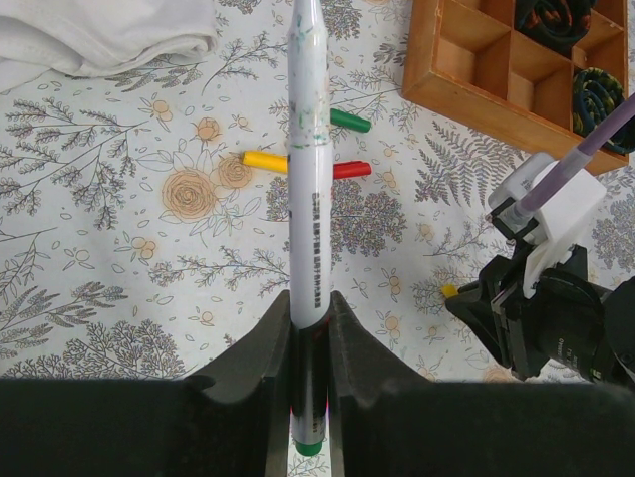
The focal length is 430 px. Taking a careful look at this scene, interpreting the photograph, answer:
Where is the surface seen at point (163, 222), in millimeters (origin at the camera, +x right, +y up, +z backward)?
(-114, 12, -317)

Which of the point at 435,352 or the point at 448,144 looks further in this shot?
the point at 448,144

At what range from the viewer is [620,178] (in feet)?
1.735

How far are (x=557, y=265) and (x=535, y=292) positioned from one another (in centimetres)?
2.5

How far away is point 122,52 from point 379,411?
32.9cm

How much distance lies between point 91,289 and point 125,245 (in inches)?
1.46

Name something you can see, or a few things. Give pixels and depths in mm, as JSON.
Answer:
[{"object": "pen", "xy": [309, 178], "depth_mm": 92}, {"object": "table", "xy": [91, 258], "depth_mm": 295}]

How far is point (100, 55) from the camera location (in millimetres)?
293

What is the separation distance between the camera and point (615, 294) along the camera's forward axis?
0.647 feet

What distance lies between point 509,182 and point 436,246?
6.65 inches

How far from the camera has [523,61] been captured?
1.527ft

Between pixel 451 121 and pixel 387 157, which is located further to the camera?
pixel 451 121

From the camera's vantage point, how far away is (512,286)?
10.75 inches

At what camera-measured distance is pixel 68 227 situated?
29.3 cm

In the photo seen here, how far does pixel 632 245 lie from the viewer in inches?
20.26

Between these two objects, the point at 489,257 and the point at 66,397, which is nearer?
the point at 66,397

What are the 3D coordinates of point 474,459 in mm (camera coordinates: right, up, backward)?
(11, -16, -30)

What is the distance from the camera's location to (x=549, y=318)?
0.903ft
